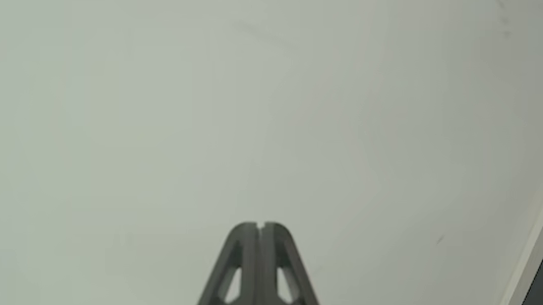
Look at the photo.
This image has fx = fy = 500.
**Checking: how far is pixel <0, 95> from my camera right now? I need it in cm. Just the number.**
54.8

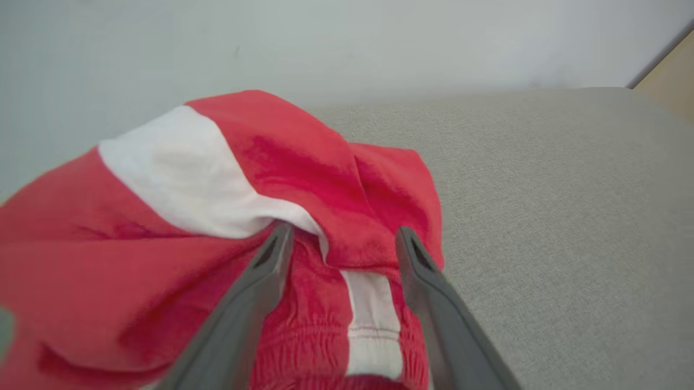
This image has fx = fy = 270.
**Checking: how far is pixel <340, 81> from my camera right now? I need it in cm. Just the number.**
42.0

